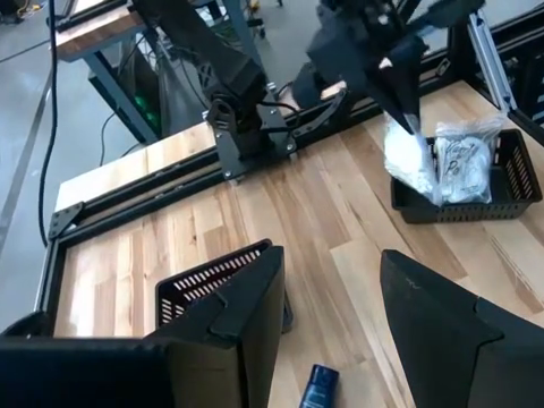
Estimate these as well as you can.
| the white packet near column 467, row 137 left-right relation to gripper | right |
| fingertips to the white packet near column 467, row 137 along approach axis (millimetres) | 338 |
